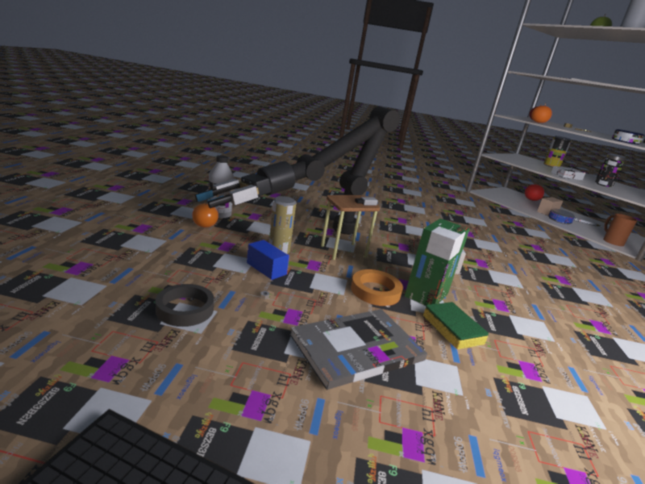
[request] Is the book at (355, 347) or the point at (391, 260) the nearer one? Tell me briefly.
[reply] The book at (355, 347) is closer to the camera.
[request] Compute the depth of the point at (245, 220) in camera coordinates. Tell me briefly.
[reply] Estimated at 111.5 cm.
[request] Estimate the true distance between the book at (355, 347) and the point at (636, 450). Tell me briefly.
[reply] About 42.5 cm apart.
